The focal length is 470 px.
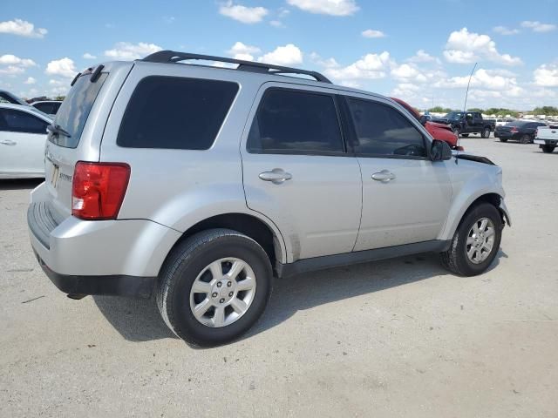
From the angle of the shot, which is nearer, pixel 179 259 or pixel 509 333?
pixel 179 259

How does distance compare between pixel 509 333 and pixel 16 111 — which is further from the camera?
pixel 16 111

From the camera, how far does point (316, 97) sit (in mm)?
3666

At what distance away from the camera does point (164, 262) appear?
2.99m

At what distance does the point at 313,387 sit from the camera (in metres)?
2.80

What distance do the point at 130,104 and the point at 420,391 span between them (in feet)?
8.05

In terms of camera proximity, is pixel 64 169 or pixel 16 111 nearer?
pixel 64 169

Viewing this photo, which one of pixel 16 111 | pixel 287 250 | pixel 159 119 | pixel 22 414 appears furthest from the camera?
pixel 16 111

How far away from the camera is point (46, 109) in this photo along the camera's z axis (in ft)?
59.8

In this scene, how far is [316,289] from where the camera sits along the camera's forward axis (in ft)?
14.2

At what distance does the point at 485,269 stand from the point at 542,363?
1813 millimetres

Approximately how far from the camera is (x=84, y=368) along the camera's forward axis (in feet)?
9.51

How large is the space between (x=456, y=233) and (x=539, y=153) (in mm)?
20501

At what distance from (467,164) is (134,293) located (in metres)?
3.34

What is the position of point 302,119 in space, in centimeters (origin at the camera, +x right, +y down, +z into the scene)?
(18, -67, 355)

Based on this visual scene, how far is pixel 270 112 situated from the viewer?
3383 millimetres

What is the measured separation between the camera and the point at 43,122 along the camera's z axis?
874 centimetres

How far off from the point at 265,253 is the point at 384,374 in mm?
1109

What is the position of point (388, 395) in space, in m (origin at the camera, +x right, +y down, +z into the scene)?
(0.64, 1.10, 2.76)

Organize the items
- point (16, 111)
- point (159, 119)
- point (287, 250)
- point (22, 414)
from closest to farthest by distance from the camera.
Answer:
point (22, 414), point (159, 119), point (287, 250), point (16, 111)

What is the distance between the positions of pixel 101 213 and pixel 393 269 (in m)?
3.22

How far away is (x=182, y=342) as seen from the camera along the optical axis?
3.28 m

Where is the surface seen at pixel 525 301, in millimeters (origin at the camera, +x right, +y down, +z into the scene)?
(2205, 831, 4207)
